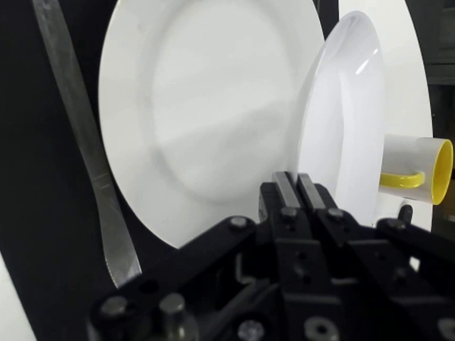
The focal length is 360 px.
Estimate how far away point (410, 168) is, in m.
0.429
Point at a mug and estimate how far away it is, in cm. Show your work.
Position in the image: (418, 157)
Edges: (413, 199), (420, 137)
Apparent span = sqrt((420 - 413)^2 + (199 - 137)^2) = 62 px
True span ≈ 7.8 cm
Depth = focal length * true span / apparent span = 360 * 7.8 / 62 = 45.3 cm
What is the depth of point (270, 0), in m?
0.292
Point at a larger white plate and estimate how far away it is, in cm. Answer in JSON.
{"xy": [213, 42], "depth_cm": 26.6}
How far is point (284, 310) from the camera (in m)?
0.075
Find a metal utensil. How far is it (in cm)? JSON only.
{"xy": [123, 266], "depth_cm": 24.8}
